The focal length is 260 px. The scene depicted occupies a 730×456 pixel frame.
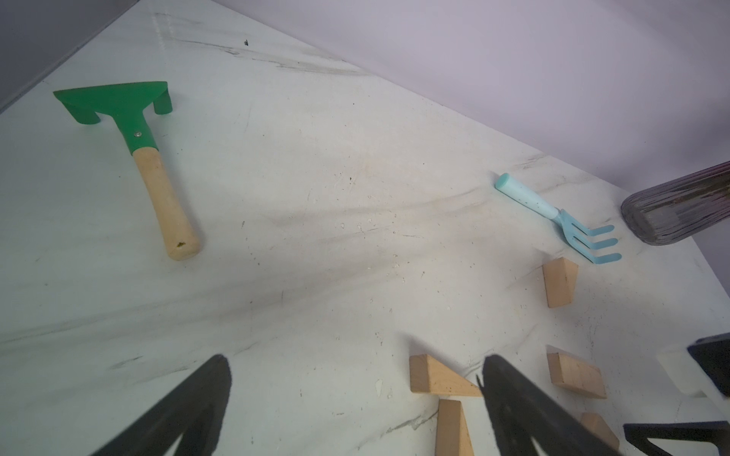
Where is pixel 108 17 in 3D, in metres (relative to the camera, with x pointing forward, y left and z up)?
(0.293, 0.287, 0.222)

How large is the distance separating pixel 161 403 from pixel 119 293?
163 millimetres

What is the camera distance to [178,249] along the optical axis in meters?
0.191

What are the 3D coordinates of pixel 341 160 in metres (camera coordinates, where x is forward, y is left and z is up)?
(0.315, 0.021, 0.074)

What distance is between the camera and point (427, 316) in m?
0.261

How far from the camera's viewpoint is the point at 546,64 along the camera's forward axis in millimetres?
413

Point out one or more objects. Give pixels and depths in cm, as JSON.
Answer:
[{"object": "green-headed hammer", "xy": [118, 107], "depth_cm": 20.7}]

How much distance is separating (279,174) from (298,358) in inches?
6.70

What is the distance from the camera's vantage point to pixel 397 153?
35.6 centimetres

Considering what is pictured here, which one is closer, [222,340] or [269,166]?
[222,340]

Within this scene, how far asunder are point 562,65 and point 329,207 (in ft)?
1.458

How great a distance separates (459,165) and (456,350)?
0.254 meters

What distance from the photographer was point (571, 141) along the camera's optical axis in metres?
0.511

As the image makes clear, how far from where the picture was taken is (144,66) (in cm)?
27.9

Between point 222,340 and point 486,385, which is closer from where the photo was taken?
point 486,385

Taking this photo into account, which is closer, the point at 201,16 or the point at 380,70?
the point at 201,16

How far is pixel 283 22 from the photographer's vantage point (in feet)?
1.312

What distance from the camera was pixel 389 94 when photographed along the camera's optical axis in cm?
41.4
